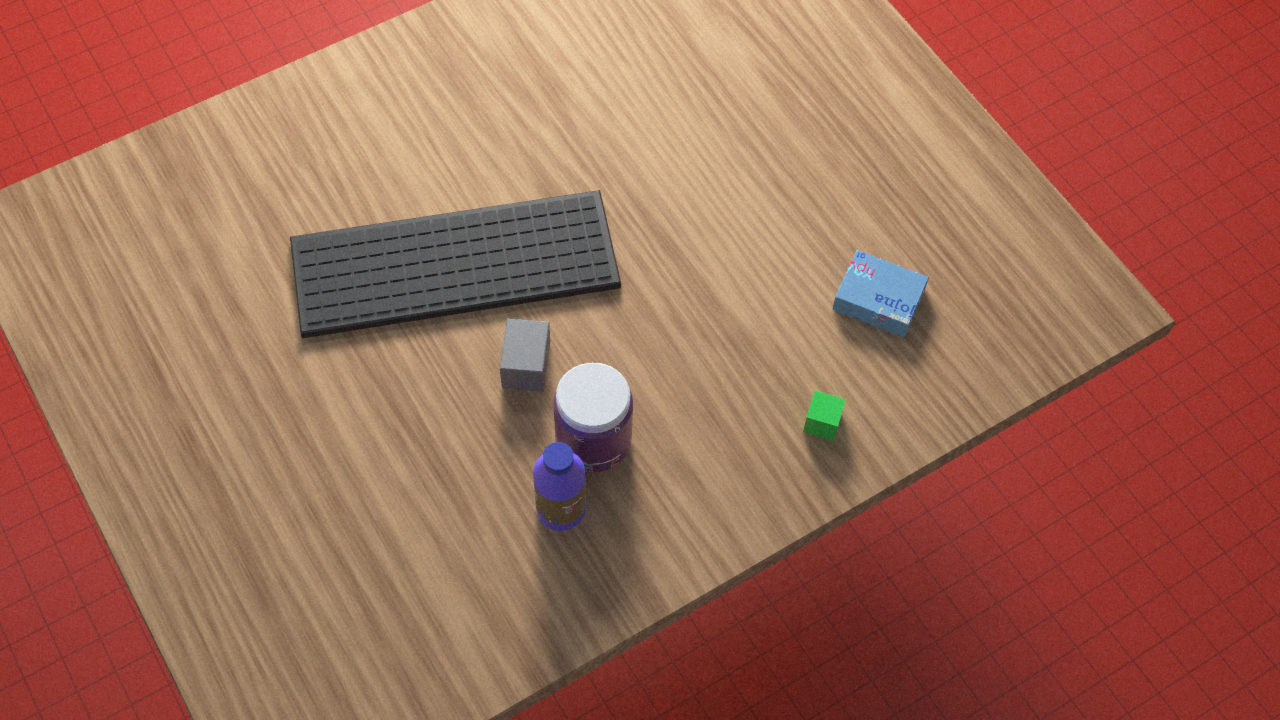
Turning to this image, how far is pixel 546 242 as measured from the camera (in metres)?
1.811

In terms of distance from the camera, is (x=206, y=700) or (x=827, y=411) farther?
(x=827, y=411)

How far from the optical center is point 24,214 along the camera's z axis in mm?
1835

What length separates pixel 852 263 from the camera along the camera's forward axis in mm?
1793

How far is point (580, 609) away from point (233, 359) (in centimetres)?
47.9

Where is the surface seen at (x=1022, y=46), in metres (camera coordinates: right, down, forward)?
(0.702, -0.575, 2.933)

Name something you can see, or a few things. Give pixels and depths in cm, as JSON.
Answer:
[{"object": "jar", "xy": [594, 415], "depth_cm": 160.6}, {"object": "block", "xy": [824, 415], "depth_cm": 169.1}]

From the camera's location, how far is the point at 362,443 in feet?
5.582

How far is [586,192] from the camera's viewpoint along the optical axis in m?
1.849

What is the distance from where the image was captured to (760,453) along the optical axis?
1705mm

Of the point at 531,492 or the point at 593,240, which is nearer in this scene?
the point at 531,492

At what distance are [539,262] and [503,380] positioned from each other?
0.514ft

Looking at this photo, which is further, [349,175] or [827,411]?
[349,175]

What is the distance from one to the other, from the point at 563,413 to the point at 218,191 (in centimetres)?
54.2

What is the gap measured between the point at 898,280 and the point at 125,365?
2.805 feet

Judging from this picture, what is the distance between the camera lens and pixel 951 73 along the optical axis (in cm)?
196.5

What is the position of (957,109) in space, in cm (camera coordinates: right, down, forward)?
(38.5, -30.4, 193.8)

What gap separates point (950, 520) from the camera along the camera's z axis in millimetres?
2467
